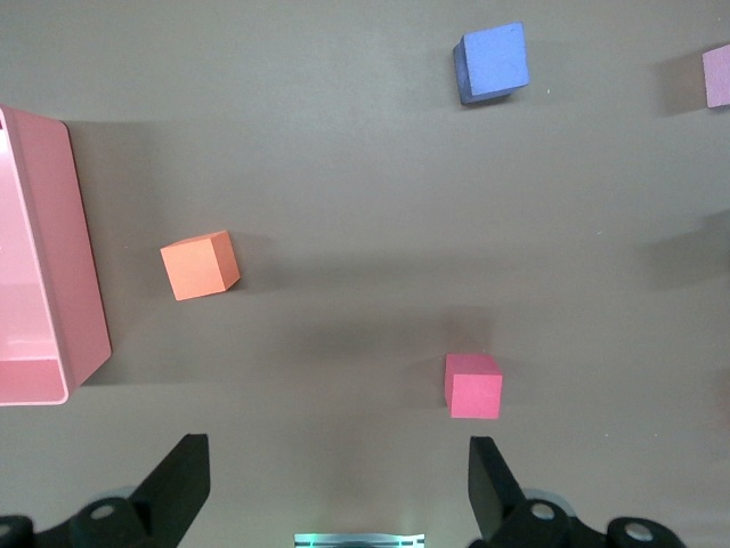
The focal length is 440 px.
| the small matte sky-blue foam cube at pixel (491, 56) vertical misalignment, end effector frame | up: 25.7 cm |
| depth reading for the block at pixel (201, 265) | 49.4 cm |
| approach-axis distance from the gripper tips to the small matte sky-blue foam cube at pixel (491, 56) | 29.4 cm |
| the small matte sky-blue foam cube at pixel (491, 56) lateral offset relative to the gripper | right: 13.1 cm |
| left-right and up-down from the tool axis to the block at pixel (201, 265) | left: 17.8 cm, up: 4.8 cm |
